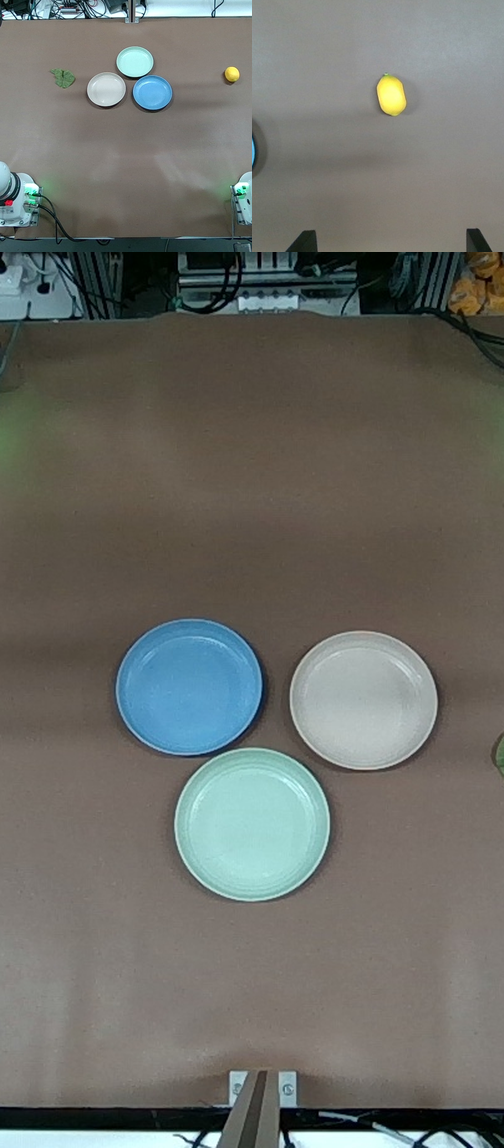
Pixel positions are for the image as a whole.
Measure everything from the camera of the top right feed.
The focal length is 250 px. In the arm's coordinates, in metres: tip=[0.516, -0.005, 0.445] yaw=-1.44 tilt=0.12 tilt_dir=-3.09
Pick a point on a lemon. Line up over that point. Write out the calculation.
Lemon: pixel (391, 95)
Going straight down, the gripper lands at: (404, 120)
Offset right in the image ≈ -0.025 m
Offset up in the image ≈ 0.064 m
Image right, in the arm's axes = (cos(yaw), sin(yaw)) = (cos(-1.44), sin(-1.44)) = (0.130, -0.991)
Image up, in the arm's axes = (-sin(yaw), cos(yaw)) = (0.991, 0.130)
Move = offset right × image right + offset up × image up = -0.025 × (0.130, -0.991) + 0.064 × (0.991, 0.130) = (0.060, 0.033) m
New position = tip + move = (0.516, -0.005) + (0.060, 0.033) = (0.576, 0.028) m
Length of the move = √(0.060² + 0.033²) = 0.068 m
Lined up to begin with (within 0.02 m)? 0.068 ≥ 0.02, so no
